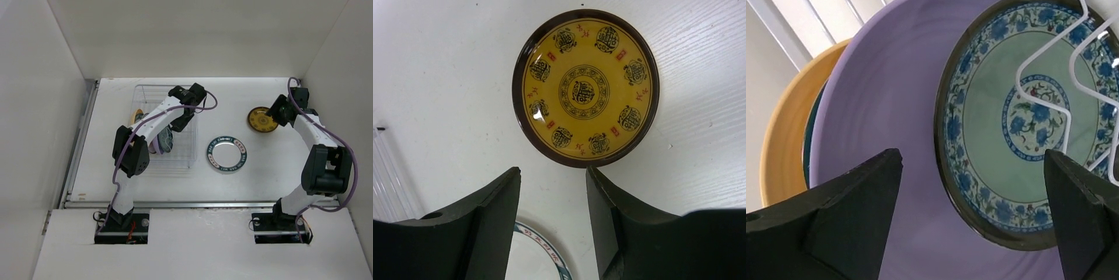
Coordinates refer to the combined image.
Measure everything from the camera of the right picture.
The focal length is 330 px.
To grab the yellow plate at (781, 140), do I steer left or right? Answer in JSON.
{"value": "left"}
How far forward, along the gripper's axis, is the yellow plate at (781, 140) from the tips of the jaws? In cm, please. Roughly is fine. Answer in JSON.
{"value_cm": 3}
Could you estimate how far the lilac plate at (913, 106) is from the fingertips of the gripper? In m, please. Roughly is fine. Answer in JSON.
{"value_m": 0.04}
